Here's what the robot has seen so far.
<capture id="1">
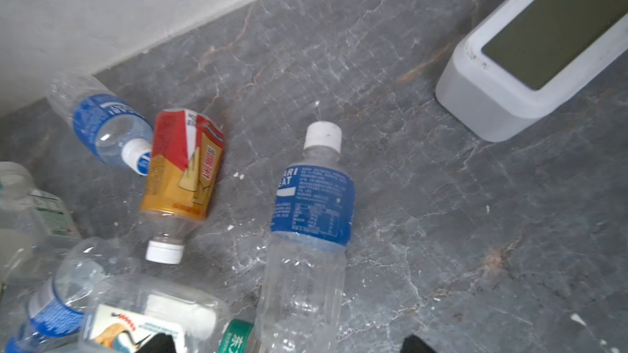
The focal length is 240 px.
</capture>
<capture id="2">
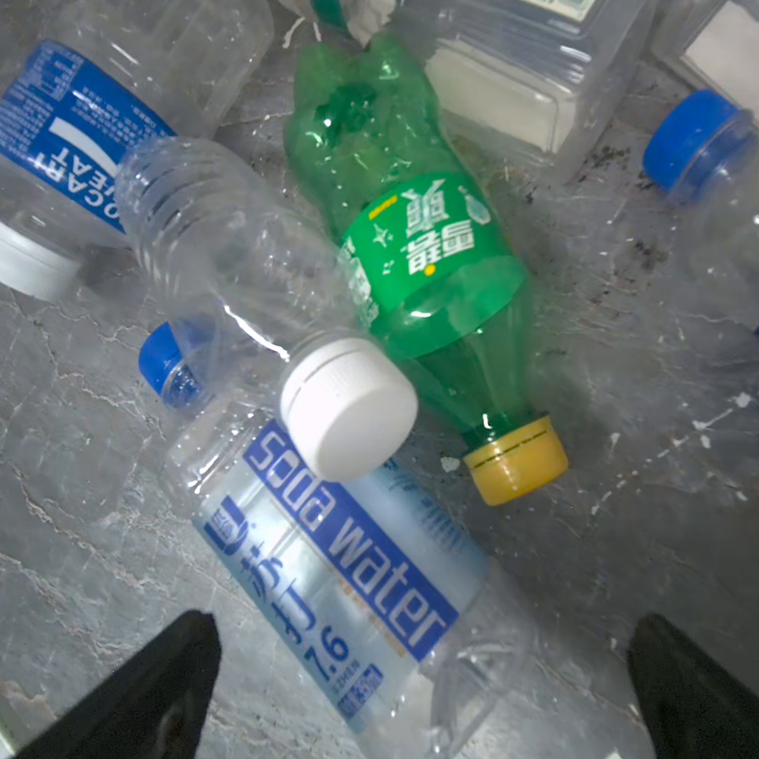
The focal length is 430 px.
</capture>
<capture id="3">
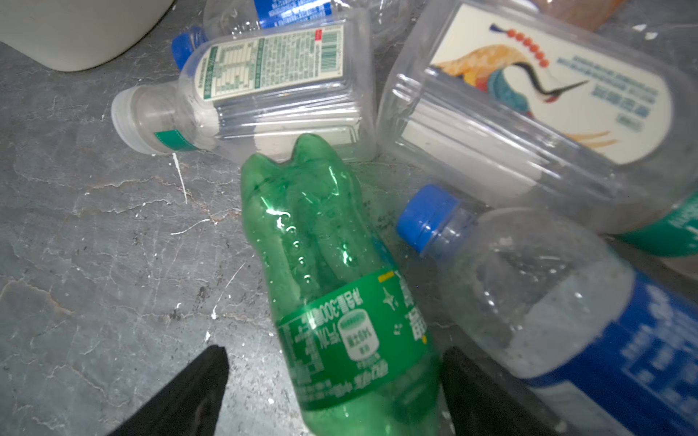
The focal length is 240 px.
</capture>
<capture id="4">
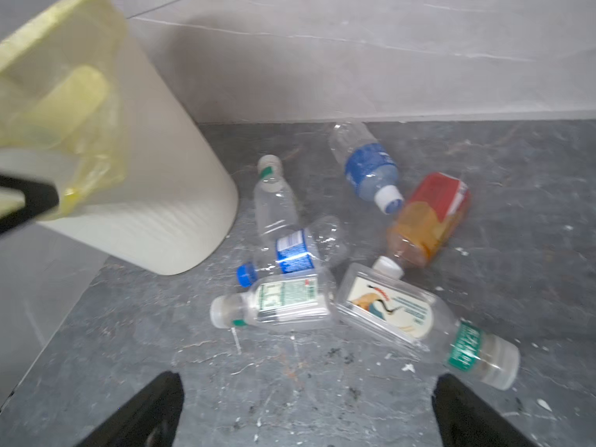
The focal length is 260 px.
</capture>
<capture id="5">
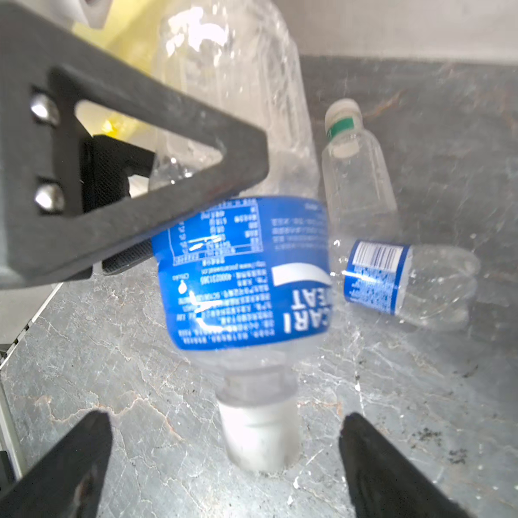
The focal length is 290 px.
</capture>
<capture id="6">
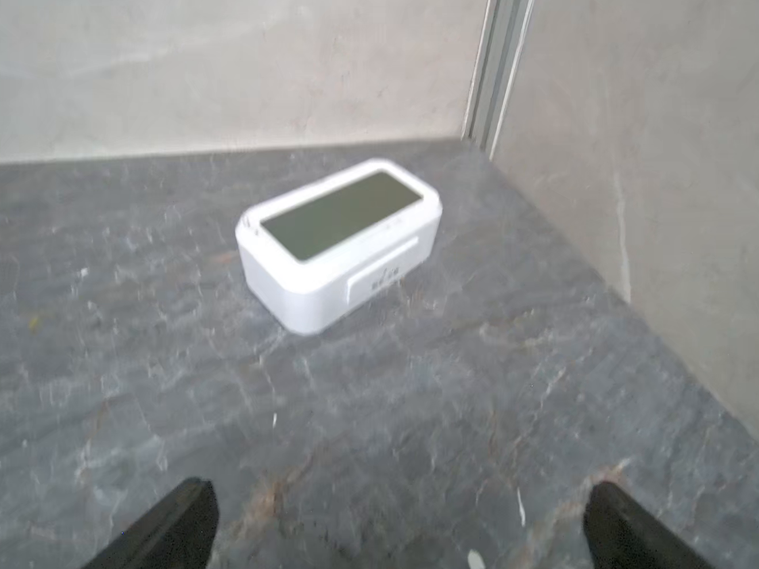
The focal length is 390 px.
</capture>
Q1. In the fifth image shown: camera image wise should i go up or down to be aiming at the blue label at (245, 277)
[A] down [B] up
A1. B

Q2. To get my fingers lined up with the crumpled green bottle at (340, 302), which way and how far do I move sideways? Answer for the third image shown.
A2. Right 0.3cm

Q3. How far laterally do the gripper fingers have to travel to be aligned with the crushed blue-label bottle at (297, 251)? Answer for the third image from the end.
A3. Left 0.9cm

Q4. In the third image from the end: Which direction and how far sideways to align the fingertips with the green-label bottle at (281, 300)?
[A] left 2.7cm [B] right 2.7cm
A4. A

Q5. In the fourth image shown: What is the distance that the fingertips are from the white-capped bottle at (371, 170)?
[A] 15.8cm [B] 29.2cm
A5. B

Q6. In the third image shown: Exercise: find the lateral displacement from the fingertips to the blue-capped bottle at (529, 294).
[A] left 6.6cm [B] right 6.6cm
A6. B

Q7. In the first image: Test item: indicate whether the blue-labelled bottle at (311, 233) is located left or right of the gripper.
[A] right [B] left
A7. A

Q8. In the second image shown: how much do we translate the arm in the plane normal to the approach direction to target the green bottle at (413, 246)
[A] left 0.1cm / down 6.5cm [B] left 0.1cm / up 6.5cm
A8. B

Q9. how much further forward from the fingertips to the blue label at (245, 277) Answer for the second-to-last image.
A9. 1.5cm

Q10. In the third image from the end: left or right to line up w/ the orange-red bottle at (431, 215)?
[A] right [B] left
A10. A

